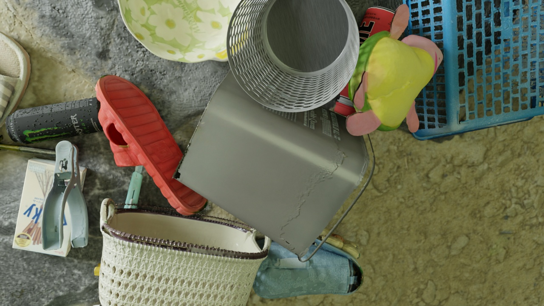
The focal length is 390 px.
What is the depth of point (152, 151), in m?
0.553
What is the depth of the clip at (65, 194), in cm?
59.0
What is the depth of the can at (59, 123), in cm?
58.6
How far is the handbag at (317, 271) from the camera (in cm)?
67.5
